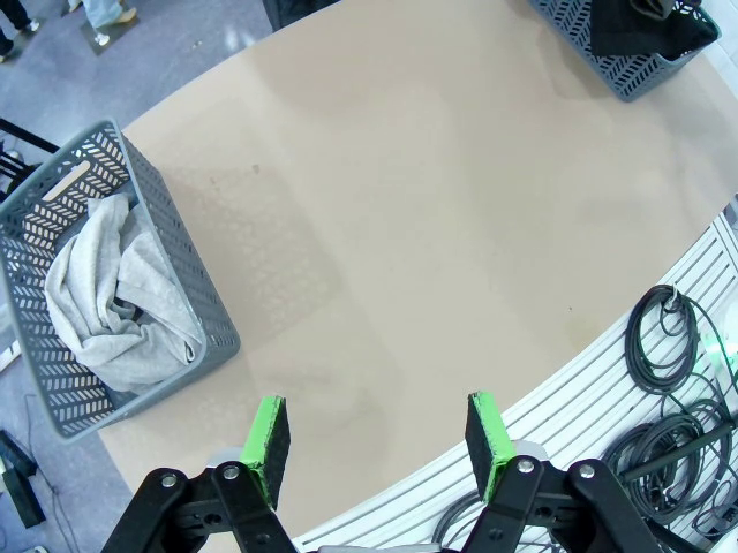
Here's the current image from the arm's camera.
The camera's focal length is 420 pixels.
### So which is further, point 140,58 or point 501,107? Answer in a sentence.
That would be point 140,58.

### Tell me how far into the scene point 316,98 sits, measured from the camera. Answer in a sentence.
It's roughly 51 cm from the lens.

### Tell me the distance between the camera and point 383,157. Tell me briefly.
Roughly 49 cm.

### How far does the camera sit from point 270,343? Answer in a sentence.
I'd say 47 cm.

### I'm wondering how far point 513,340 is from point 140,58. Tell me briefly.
Best guess: 197 cm.

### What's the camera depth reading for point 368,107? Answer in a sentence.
I'd say 50 cm.

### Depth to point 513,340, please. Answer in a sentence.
Point 513,340 sits about 46 cm away.

